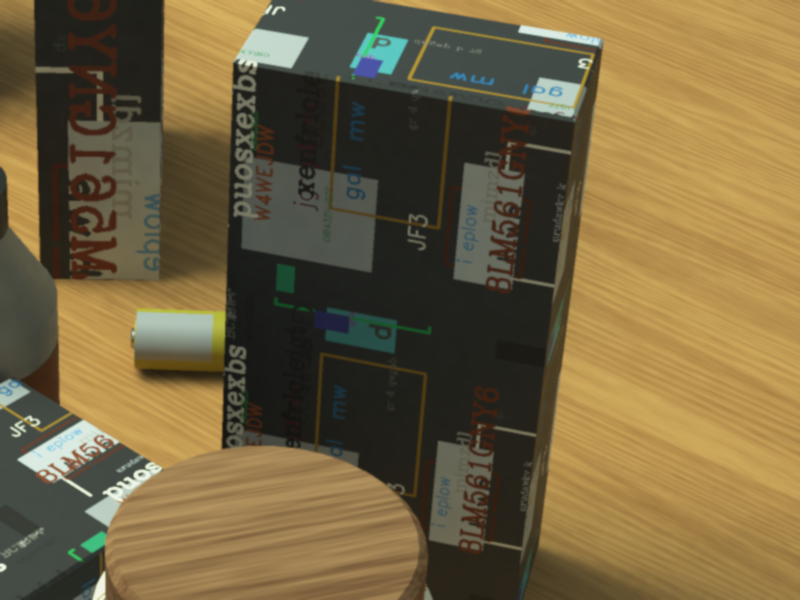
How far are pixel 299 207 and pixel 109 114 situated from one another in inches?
6.66

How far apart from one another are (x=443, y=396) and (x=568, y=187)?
0.227ft

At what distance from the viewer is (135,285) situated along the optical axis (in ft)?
2.531

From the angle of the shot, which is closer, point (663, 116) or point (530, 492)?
point (530, 492)

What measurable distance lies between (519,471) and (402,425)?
0.105 ft

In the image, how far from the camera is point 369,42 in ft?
1.894

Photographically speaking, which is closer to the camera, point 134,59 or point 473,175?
point 473,175

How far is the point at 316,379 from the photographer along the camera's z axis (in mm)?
612

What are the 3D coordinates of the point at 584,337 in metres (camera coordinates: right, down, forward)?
(0.058, 0.012, 0.764)

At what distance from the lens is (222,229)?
801mm

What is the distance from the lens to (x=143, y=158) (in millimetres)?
747

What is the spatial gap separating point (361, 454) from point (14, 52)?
326 mm

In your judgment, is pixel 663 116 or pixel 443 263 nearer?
pixel 443 263

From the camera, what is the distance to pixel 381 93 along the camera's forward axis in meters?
0.562

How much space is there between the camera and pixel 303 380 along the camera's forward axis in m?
0.613

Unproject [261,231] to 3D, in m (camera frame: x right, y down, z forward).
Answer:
(-0.034, -0.017, 0.591)

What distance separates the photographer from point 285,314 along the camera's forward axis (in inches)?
23.75

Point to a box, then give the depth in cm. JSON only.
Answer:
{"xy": [409, 261], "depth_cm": 58.6}
